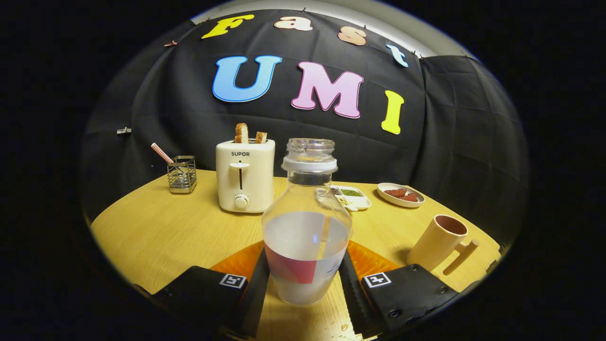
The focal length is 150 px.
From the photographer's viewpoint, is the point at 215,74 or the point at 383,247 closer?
the point at 383,247

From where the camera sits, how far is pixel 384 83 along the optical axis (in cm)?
66.1

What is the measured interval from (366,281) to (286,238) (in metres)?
0.054

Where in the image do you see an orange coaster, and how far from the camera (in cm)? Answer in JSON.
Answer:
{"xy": [374, 261], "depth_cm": 8.7}

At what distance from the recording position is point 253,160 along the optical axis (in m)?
0.269

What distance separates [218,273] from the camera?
6.2cm

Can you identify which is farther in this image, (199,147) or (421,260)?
(199,147)

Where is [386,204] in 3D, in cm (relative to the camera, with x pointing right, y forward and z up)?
(25.5, 44.8, -10.2)

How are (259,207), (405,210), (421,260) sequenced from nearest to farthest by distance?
(421,260) → (259,207) → (405,210)

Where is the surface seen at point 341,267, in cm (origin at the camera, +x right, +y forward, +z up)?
(2.6, 9.6, -7.9)

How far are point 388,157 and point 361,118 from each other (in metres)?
0.318

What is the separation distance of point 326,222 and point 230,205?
0.270m

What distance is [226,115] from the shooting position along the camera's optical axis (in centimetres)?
53.9

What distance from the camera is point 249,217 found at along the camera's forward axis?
0.296 metres

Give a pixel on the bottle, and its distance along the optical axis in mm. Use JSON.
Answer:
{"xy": [307, 237], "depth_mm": 79}

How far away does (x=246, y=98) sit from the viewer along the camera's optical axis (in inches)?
21.21

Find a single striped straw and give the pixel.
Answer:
(161, 152)

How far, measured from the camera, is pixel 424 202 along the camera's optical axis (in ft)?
1.595

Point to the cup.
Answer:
[438, 241]

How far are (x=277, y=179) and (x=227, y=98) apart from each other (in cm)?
45.6

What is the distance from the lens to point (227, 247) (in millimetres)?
194
